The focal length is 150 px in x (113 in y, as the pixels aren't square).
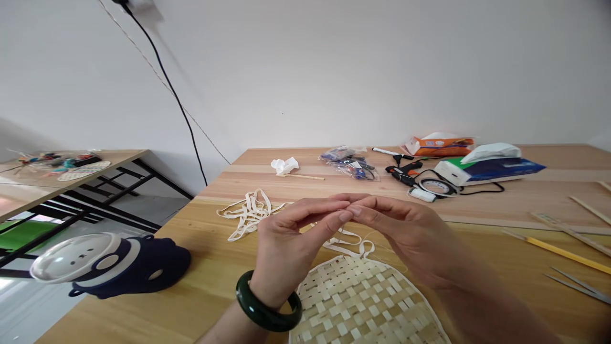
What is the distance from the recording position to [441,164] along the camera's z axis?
0.436m

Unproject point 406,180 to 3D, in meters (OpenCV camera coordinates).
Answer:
(0.286, 0.030, 0.418)

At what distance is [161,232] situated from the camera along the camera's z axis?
412 mm

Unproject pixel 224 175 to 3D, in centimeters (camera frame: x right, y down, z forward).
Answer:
(-32.0, 1.4, 61.2)

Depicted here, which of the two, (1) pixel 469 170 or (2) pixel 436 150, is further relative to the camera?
(2) pixel 436 150

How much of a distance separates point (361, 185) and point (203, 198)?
1.666ft

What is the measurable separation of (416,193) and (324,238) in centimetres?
36.6

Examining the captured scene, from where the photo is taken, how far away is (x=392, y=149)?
60.3 cm

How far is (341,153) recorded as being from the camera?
0.508m

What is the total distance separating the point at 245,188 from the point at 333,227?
43.2 cm

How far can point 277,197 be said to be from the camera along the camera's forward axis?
1.471 feet

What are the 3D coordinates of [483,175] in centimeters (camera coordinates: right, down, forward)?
(45.9, 0.7, 38.5)

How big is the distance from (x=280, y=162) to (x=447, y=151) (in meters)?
0.573

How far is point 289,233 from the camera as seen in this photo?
0.146 metres

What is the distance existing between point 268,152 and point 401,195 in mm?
569

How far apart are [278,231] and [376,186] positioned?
38.3 cm

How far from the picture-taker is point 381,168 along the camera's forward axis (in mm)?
502

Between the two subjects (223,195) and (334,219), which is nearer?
(334,219)

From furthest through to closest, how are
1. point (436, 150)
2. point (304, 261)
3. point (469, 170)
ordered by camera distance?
point (436, 150) → point (469, 170) → point (304, 261)

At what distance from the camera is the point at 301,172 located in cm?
54.1

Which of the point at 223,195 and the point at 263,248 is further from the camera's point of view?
the point at 223,195

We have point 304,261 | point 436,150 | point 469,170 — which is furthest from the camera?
point 436,150

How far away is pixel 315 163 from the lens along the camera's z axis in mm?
578
